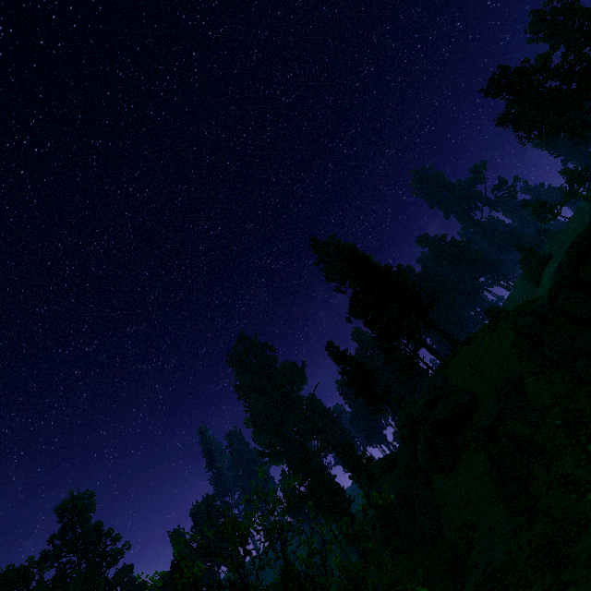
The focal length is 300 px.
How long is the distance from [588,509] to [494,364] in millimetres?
8335

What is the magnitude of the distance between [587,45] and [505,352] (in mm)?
81645

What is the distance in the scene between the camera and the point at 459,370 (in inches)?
854

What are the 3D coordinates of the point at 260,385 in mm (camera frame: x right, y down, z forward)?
(-9316, 24223, 79500)

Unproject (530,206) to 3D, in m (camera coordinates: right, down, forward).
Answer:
(53.98, -20.47, 67.88)

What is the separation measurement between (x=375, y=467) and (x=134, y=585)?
8688cm

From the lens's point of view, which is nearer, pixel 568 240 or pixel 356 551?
pixel 568 240

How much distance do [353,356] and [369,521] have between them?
35172mm

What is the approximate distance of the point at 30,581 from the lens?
58.0 m

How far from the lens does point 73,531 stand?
70750 mm

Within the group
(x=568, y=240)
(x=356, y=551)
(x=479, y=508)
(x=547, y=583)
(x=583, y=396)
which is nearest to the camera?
(x=547, y=583)

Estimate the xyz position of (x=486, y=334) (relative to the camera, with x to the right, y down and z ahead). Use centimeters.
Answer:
(1372, 282, 2127)

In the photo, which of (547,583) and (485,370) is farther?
(485,370)

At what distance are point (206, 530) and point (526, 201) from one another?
8737 centimetres

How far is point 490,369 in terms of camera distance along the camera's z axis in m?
18.9

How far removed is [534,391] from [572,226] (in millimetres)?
59985

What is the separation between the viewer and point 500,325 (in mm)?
20484

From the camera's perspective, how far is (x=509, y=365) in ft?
59.1

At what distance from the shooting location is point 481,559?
15.8 meters

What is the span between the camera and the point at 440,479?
23.1 metres

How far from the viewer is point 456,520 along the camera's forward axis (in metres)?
20.3

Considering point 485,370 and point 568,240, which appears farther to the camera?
point 568,240

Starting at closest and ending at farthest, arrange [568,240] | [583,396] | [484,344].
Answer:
[583,396] < [484,344] < [568,240]
